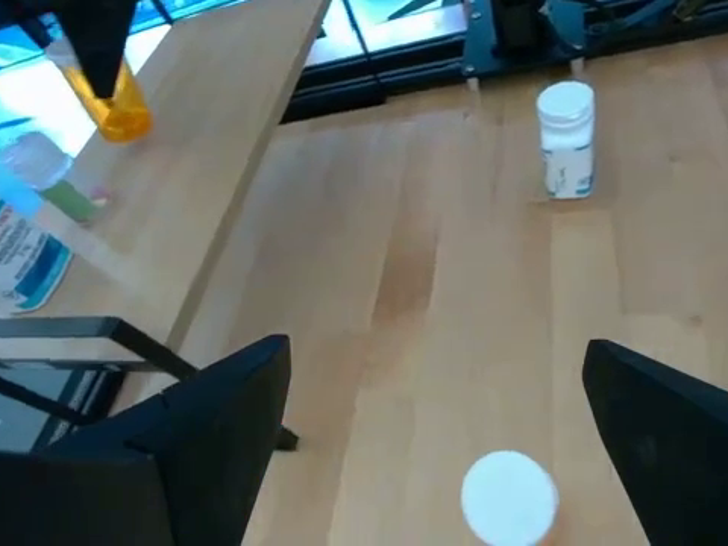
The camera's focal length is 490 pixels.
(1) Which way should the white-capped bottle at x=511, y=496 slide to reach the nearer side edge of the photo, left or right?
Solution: Right.
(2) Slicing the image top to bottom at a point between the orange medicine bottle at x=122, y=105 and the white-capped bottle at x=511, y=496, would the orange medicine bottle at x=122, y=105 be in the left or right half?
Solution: Left.
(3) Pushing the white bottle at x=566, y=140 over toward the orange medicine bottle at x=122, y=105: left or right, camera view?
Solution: Left.
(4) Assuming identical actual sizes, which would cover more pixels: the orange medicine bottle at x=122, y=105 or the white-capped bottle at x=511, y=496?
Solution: The white-capped bottle.
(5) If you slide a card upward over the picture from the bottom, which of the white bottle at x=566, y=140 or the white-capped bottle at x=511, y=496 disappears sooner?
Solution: The white-capped bottle.
